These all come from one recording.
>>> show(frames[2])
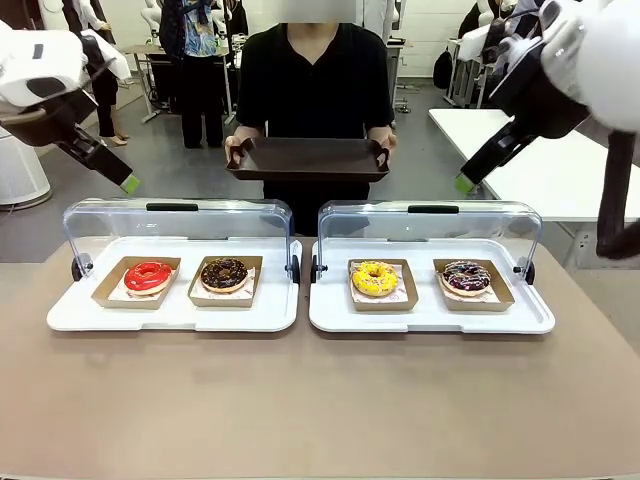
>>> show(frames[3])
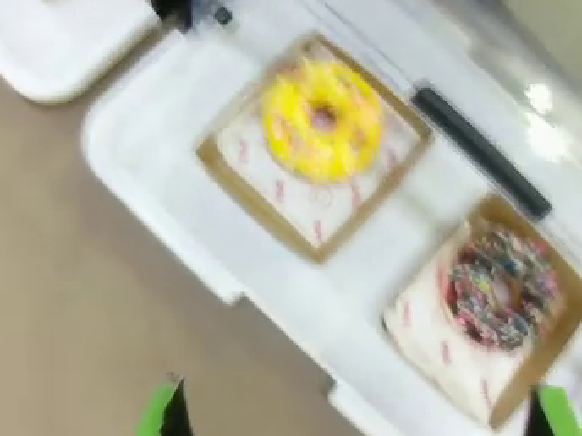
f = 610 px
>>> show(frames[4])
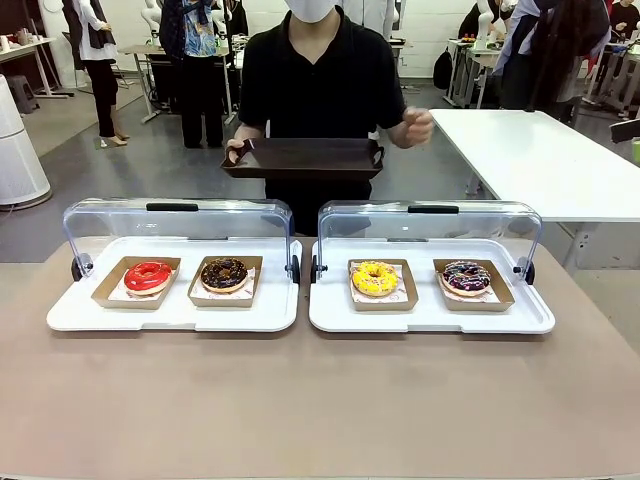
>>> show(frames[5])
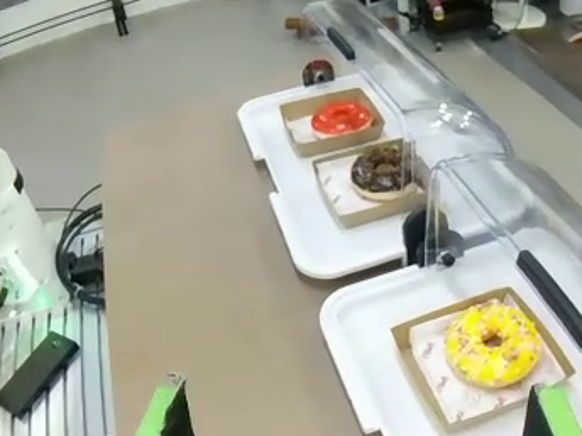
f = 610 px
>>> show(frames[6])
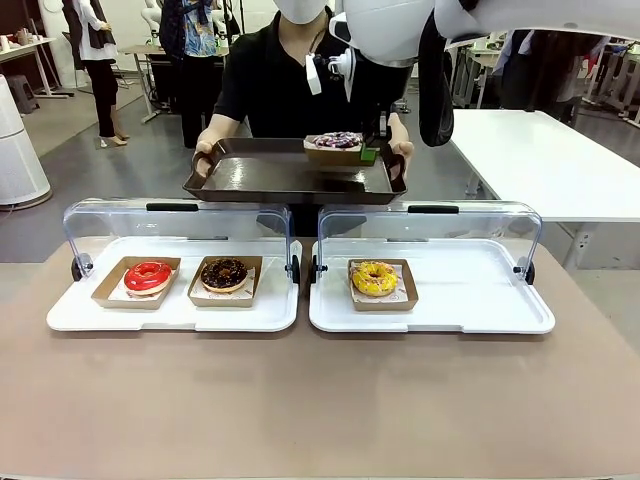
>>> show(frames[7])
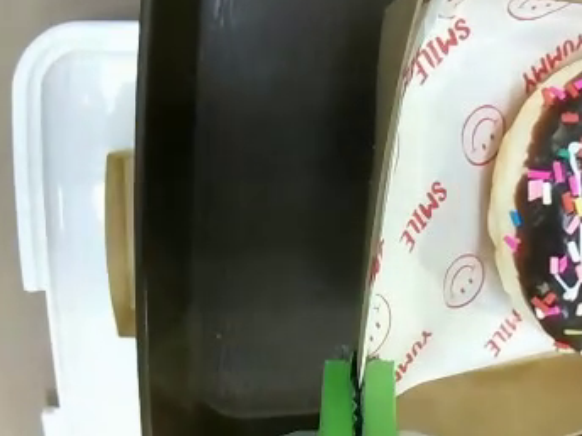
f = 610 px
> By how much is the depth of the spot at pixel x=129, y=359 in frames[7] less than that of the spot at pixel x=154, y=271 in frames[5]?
34.3 centimeters
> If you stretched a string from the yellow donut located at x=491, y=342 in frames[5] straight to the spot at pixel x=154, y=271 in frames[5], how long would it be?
43.1 centimeters
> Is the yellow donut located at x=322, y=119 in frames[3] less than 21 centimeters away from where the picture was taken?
no
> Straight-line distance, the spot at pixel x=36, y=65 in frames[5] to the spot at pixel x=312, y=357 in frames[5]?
370.2 centimeters
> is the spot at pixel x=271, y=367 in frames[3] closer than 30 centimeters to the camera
no
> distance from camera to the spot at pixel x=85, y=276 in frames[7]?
42.0 centimeters
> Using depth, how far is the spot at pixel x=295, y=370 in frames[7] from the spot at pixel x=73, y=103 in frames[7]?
25.3 centimeters
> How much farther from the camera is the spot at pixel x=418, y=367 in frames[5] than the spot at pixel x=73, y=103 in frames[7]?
20.8 centimeters
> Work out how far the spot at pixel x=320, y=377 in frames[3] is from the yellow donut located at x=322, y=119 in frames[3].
20.0 centimeters
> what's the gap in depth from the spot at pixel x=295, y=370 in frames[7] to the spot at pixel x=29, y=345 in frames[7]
21.4 centimeters
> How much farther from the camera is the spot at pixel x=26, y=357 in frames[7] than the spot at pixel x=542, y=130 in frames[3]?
12.2 centimeters
